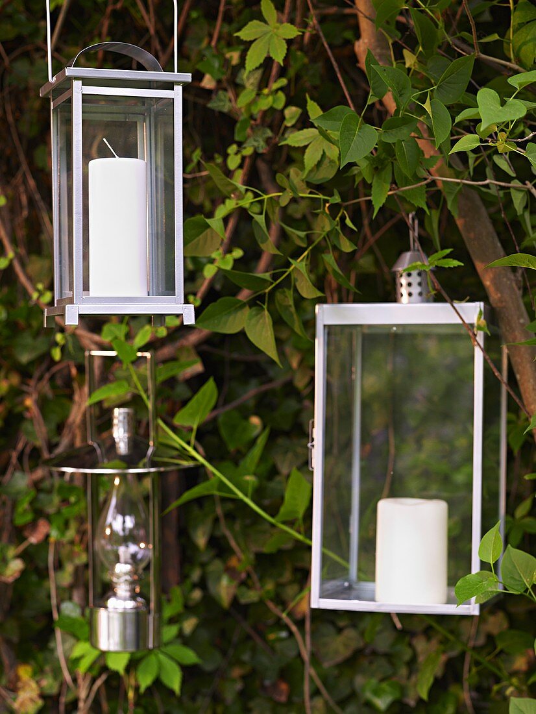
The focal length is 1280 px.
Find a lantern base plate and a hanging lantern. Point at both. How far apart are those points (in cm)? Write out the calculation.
Lantern base plate: pixel (117, 308), depth: about 127.2 cm
Hanging lantern: pixel (404, 454), depth: about 164.6 cm
Difference in the image plane: about 36.9 cm
Depth difference = 164.6 - 127.2 = 37.4 cm
Distance = sqrt(difference in the image plane^2 + depth difference^2) = sqrt(36.9^2 + 37.4^2) = 52.5 cm
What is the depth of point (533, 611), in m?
1.93
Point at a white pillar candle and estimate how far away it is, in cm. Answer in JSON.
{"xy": [119, 227], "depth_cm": 130.8}
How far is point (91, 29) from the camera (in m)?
2.09
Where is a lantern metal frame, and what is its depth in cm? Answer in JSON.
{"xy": [316, 445], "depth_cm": 160.8}
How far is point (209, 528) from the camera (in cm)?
200.6
